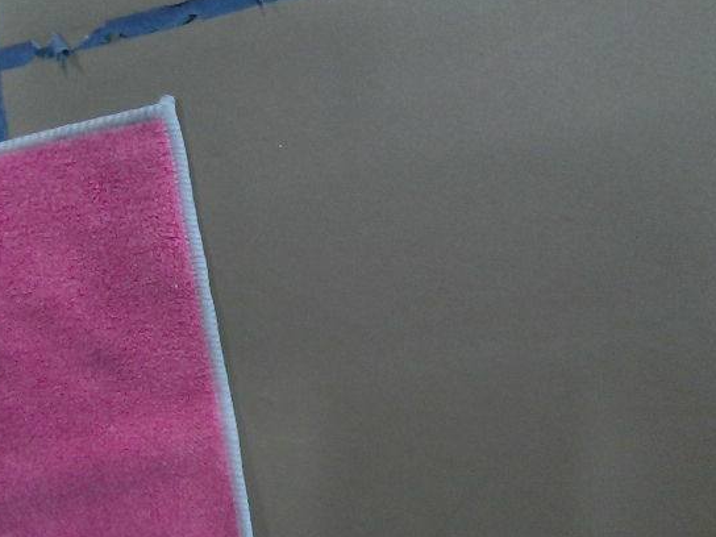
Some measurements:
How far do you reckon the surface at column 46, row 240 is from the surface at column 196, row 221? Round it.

7 centimetres.

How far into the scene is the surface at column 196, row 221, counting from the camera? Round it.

26 centimetres.

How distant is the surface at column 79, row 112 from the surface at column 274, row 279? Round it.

12 centimetres.

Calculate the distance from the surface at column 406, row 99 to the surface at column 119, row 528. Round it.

22 centimetres.

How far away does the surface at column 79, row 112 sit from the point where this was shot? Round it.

27 centimetres.

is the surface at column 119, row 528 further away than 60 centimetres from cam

No.

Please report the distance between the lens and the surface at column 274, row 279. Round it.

25 centimetres.

